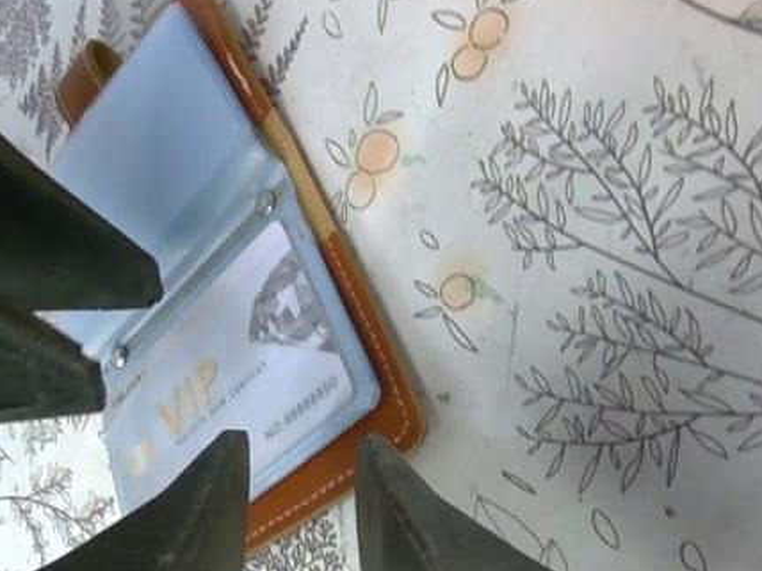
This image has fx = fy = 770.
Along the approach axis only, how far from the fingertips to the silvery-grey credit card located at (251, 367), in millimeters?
41 mm
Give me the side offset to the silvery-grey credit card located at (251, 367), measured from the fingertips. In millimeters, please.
13 mm to the left
